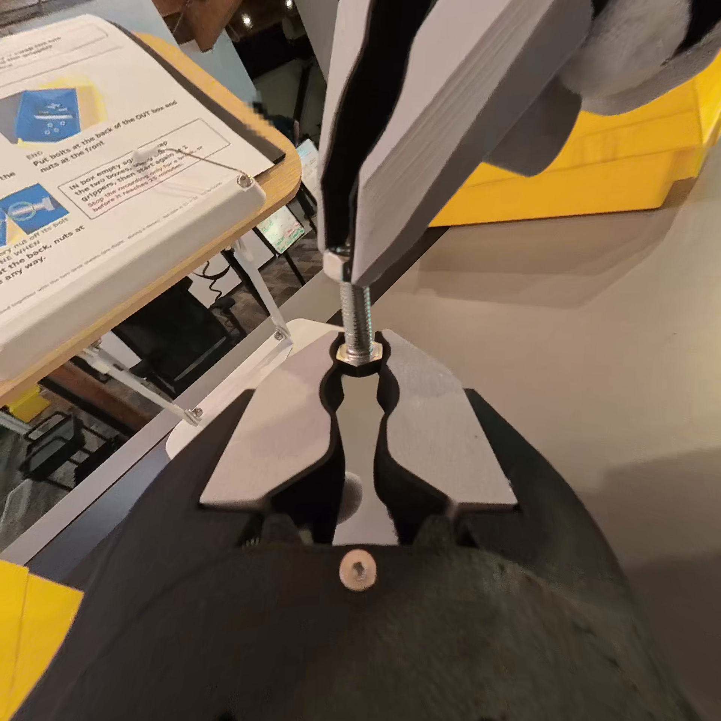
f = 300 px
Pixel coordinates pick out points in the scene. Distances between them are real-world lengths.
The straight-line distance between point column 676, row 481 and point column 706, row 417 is 4.2 cm.
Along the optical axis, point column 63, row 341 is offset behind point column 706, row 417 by 3.4 cm.
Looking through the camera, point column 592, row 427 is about 17.6 cm away.
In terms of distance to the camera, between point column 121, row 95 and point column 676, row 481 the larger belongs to point column 121, row 95.
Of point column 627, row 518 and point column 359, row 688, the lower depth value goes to point column 359, row 688.
